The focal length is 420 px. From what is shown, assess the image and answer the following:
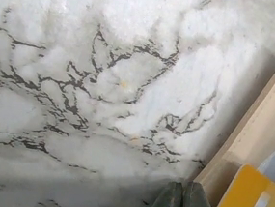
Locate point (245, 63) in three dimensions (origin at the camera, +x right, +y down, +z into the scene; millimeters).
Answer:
(42, -15, 158)

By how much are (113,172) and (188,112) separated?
0.112ft

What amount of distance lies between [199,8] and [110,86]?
0.041 m

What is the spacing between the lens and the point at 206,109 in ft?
0.496

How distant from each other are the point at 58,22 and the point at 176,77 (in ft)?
0.144

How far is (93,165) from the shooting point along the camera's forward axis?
0.130m

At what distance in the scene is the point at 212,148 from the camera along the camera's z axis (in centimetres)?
15.7

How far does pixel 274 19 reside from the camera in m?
0.162

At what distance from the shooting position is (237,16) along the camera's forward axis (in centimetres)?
15.0

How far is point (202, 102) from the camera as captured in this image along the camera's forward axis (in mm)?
149

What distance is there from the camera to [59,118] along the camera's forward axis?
12.1 centimetres

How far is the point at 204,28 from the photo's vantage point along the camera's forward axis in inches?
5.63

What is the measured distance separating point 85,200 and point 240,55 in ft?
0.252

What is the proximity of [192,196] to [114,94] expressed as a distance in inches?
1.51

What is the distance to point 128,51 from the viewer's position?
0.421 ft

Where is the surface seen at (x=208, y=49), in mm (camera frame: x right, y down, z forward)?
(25, -19, 146)

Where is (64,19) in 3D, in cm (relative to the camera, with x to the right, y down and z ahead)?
(-1.9, -2.2, 11.6)

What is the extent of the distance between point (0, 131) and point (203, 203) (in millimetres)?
57
